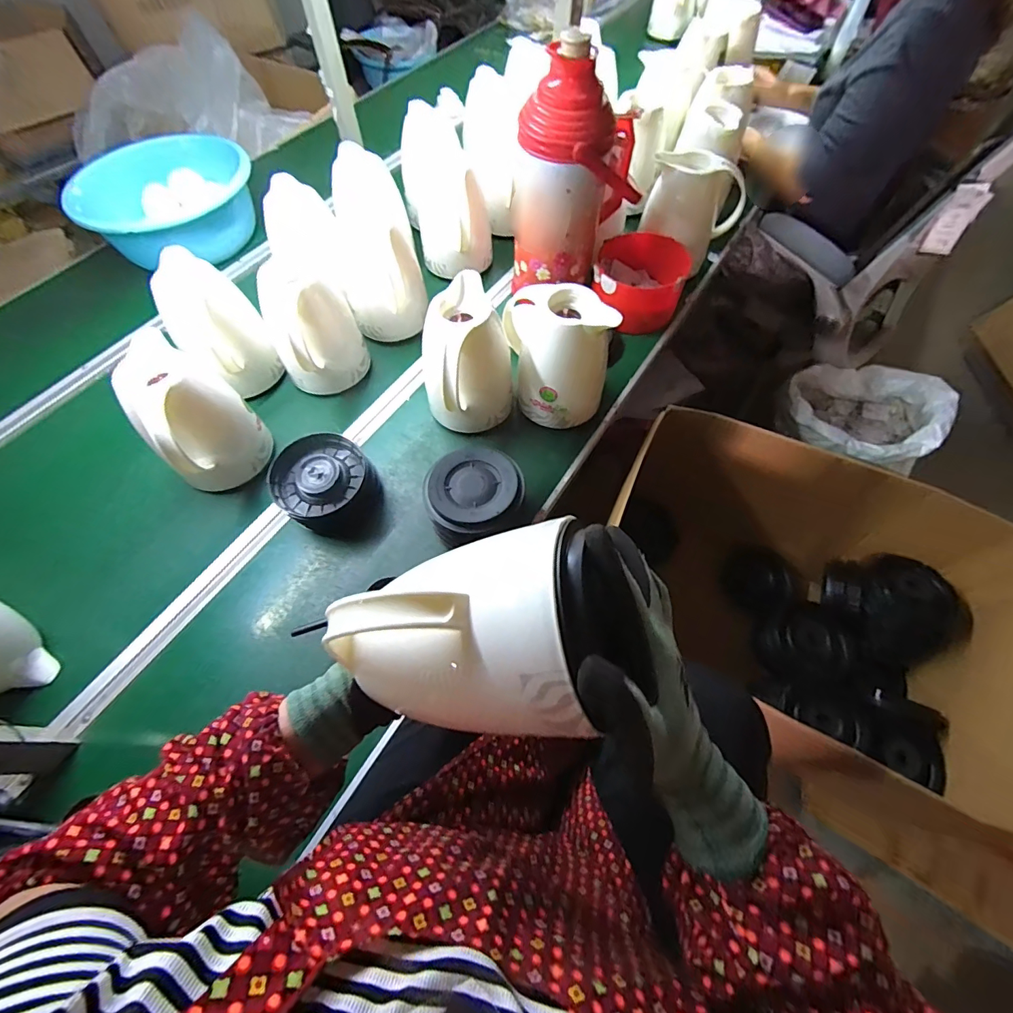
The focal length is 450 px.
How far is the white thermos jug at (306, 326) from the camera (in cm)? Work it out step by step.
Edges: (274, 255), (338, 395)
Actual size: about 23.9 cm
Size in pixels = sqrt((338 - 274)^2 + (395 - 255)^2) = 154 px
Depth = focal length * actual size / size in pixels = 450 * 23.9 / 154 = 69.8 cm
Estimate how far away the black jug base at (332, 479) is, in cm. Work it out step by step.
Edges: (267, 485), (382, 485)
Actual size: about 16.3 cm
Size in pixels = 382 - 267 = 115 px
Depth = focal length * actual size / size in pixels = 450 * 16.3 / 115 = 63.8 cm
